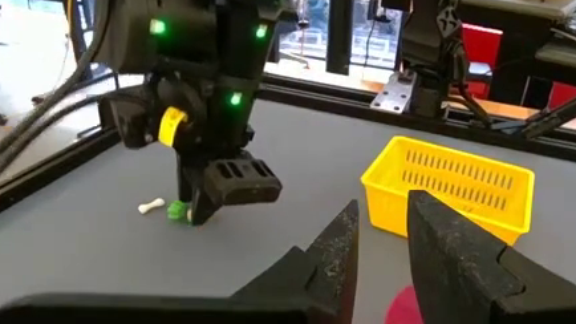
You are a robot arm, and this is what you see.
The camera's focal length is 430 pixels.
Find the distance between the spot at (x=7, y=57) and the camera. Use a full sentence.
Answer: The estimated depth of the spot at (x=7, y=57) from the camera is 3.36 metres.
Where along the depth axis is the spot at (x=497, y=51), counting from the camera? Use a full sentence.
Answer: The estimated depth of the spot at (x=497, y=51) from the camera is 0.90 metres.
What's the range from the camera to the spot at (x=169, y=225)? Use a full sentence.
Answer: The camera's distance to the spot at (x=169, y=225) comes out to 0.44 metres.
